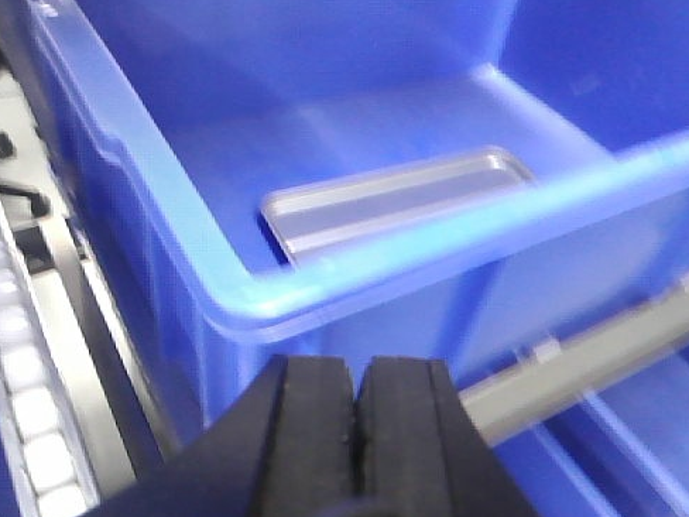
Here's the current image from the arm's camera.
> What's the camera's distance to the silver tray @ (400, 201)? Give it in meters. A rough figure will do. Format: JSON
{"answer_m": 0.55}
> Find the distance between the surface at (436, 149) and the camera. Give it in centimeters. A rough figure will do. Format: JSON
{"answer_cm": 62}
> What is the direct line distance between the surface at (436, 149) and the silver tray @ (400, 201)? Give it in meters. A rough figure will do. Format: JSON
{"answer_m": 0.10}
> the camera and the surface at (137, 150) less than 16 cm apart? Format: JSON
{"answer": false}
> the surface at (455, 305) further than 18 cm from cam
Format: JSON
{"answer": true}
